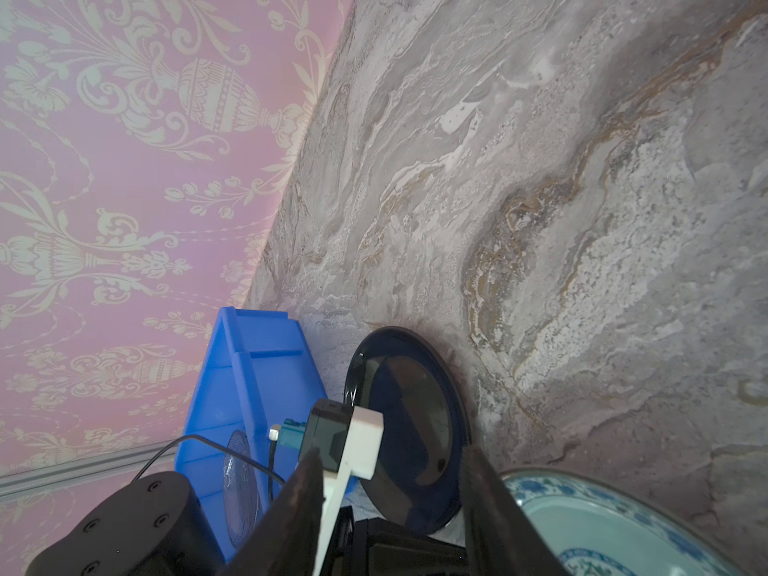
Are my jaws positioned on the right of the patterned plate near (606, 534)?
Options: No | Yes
No
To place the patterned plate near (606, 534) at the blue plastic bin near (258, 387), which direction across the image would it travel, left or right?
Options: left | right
left
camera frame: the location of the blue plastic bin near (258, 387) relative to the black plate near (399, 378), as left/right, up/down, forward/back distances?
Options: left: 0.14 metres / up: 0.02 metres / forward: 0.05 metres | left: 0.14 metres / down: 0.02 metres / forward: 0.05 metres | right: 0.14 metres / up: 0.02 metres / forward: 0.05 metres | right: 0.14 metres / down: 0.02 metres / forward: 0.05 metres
left: 0.14 metres / down: 0.02 metres / forward: 0.05 metres
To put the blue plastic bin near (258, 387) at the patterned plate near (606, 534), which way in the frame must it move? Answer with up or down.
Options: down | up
down
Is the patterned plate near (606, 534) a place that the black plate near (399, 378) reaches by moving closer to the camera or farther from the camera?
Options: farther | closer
closer
